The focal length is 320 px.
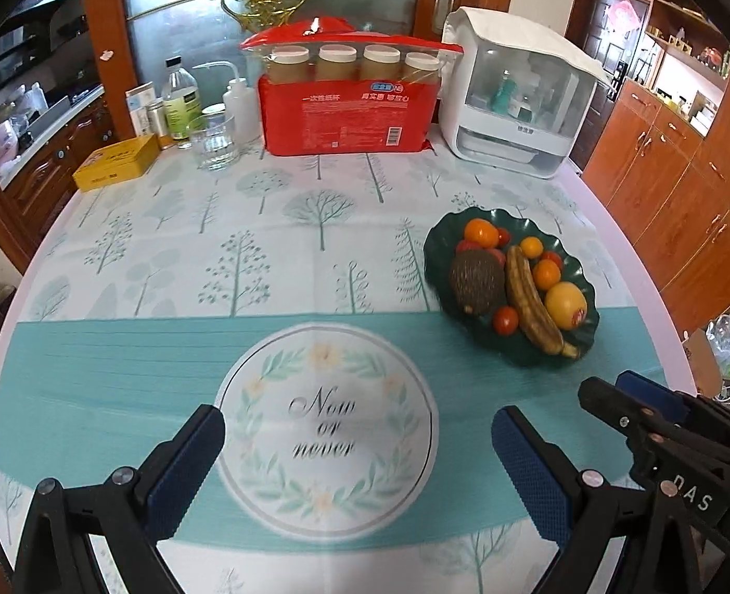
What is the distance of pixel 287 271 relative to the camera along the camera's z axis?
0.357 metres

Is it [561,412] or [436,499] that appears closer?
[436,499]

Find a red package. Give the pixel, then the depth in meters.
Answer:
(346, 116), 0.451 meters

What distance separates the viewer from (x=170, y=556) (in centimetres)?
16.8

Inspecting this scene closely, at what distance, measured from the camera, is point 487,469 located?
246mm

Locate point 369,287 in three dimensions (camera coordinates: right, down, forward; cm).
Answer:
(0.5, -1.0, 35.3)

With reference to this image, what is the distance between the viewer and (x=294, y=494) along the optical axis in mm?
223

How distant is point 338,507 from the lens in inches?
8.66

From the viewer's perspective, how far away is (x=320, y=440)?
253 millimetres

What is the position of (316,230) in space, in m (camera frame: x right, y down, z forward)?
(-0.062, -0.085, 0.398)

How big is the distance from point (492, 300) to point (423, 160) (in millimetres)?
334

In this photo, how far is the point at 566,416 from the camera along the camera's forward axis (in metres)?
0.278

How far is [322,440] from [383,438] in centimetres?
5.3

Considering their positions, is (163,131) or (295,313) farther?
(163,131)

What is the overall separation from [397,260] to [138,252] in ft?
1.148

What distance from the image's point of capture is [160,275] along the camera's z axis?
339 mm

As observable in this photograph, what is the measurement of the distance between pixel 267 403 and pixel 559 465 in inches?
9.86
